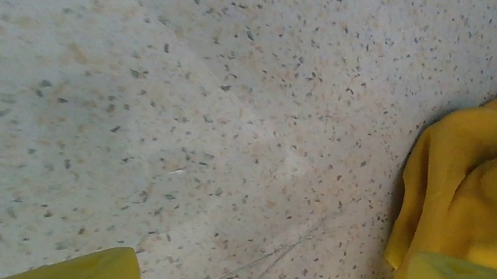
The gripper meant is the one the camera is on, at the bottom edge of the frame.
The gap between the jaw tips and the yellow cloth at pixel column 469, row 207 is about 14.9 centimeters.
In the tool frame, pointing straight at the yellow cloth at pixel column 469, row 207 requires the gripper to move down.
